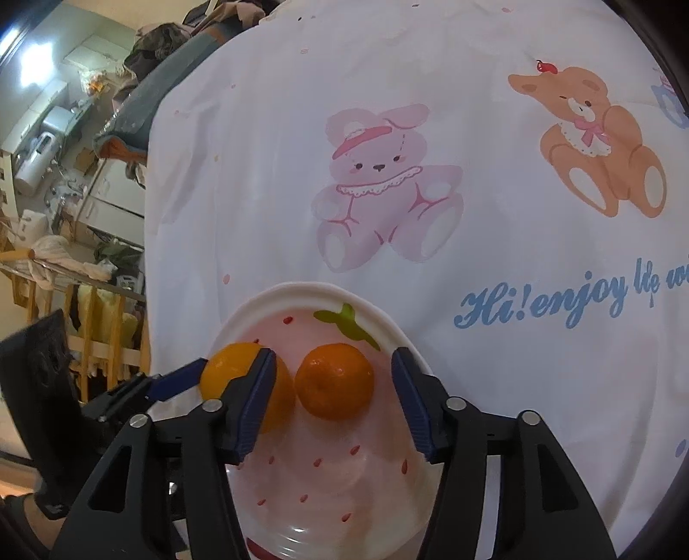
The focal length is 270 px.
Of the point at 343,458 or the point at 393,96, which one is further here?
the point at 393,96

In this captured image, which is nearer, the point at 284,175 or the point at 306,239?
the point at 306,239

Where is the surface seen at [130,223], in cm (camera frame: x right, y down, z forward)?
(-178.5, -55.4, 177.6)

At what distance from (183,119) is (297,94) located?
20.6cm

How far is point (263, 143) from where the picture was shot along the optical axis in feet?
0.830

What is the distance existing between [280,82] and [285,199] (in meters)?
0.206

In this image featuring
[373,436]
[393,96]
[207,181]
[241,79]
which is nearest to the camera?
[373,436]

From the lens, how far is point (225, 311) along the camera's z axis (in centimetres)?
22.2

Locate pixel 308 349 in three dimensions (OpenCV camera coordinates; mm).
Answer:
(-17, 42, 172)

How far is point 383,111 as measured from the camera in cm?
18.1

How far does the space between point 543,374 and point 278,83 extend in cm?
40.0

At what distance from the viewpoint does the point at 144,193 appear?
6.206 ft

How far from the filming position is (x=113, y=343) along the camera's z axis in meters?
1.122

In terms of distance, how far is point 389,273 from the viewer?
15.2 centimetres

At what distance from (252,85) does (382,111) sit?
268mm

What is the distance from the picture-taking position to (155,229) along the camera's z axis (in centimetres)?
30.9

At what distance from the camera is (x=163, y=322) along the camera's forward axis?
0.255 m

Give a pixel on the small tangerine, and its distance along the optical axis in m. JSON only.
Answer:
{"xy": [335, 381], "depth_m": 0.126}
